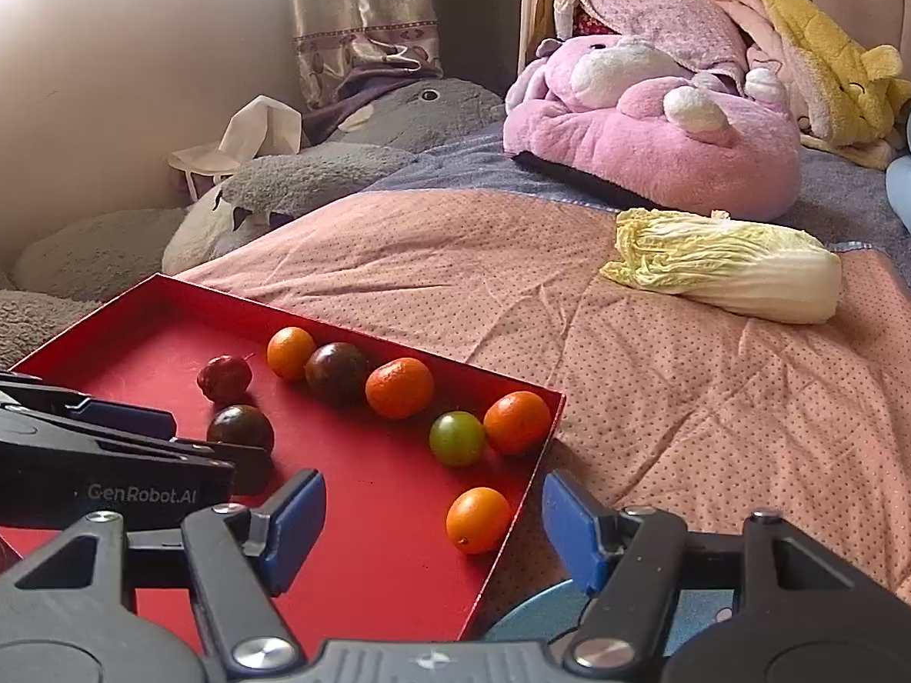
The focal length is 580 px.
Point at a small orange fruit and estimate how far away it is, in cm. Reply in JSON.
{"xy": [477, 520], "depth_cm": 25.8}
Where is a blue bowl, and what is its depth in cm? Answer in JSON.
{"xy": [537, 616], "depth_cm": 22.3}
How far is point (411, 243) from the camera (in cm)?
51.9
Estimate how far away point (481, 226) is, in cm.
54.4
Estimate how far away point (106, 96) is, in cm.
107.5
